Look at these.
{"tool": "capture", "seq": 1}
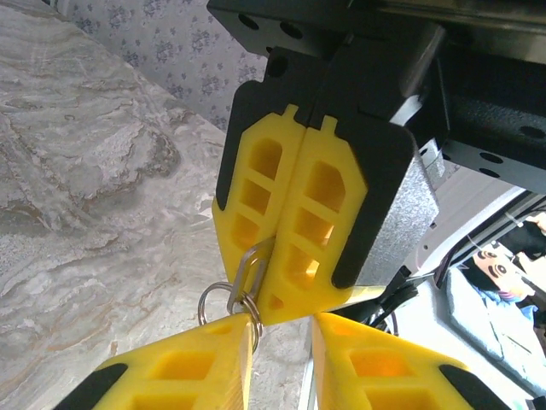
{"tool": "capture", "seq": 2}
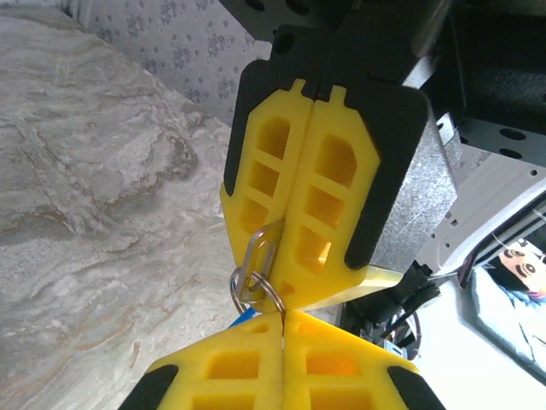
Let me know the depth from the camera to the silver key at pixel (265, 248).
8.9 centimeters
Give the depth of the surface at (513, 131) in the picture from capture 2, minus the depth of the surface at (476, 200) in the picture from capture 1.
-24.2 centimeters
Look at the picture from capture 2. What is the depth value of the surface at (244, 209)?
9.6 centimeters
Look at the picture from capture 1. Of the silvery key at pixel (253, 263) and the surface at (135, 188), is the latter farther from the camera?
yes
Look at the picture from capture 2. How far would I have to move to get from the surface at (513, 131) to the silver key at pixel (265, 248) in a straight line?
7.5 centimeters
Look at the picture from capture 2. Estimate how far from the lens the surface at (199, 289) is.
38.4 centimeters
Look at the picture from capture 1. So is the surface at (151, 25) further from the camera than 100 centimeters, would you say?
no
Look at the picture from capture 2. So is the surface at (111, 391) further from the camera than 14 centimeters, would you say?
yes
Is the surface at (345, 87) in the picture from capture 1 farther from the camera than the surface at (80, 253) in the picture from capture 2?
no
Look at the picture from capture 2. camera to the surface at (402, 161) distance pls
6.5 centimeters
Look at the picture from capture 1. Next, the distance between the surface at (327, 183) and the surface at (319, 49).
3.5 centimeters
